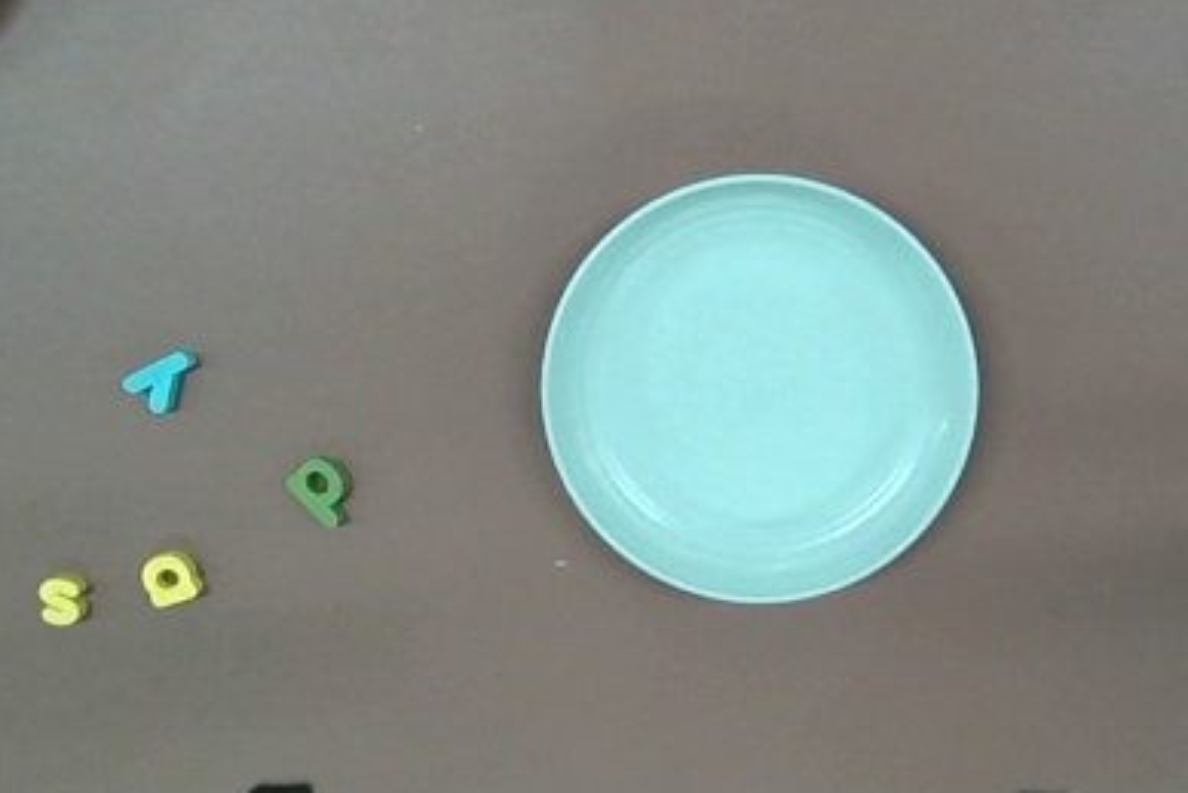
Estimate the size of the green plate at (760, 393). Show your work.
Real size ≈ 20.0 cm
Edges: (540, 390), (978, 390)
Size in pixels = 978 - 540 = 438 px
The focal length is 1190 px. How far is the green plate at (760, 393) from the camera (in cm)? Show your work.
Distance from the camera = focal length · real size / size in pixels = 1190 · 20.0 / 438 = 54.3 cm
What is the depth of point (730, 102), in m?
0.538
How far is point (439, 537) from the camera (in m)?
0.581
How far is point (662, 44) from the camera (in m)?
0.534
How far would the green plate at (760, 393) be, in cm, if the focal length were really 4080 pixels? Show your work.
Distance from the camera = focal length · real size / size in pixels = 4080 · 20.0 / 438 = 186.3 cm
